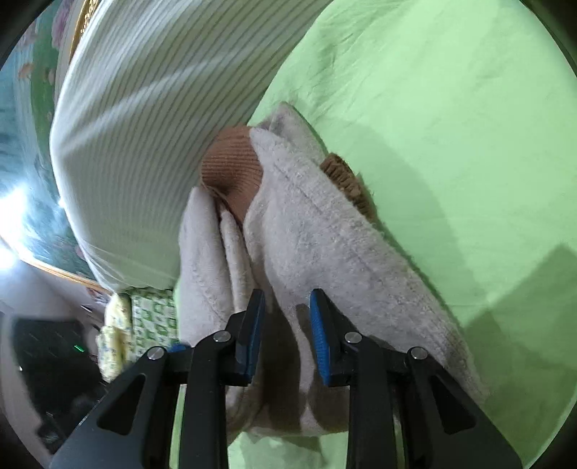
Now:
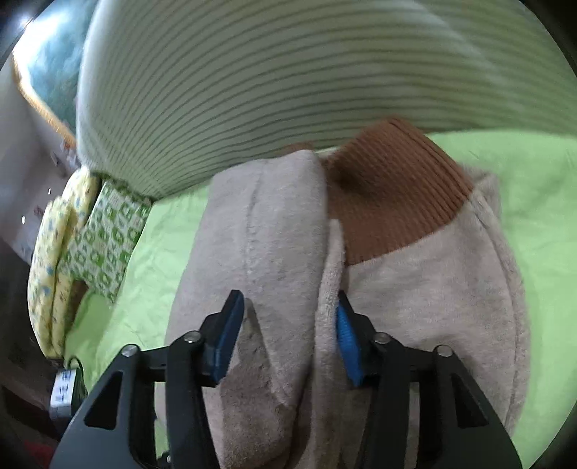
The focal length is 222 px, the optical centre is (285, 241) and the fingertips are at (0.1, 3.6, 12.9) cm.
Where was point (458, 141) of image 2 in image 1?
[257, 113]
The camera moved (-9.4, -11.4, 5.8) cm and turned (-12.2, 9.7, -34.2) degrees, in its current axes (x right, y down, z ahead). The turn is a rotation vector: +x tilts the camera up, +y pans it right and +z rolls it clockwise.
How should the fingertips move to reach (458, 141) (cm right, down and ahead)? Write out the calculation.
Same point in image 1: (257, 113)
Lens distortion: too large to triangulate
Depth by eye ≈ 11.9 cm
Right of the camera ≈ 13.4 cm
Down from the camera ≈ -7.7 cm
From the fingertips = (right, down, depth) − fingertips = (13.4, -7.7, 11.9) − (0.1, 3.6, 12.9) = (13.3, -11.3, -1.0) cm
Between the fingers? no
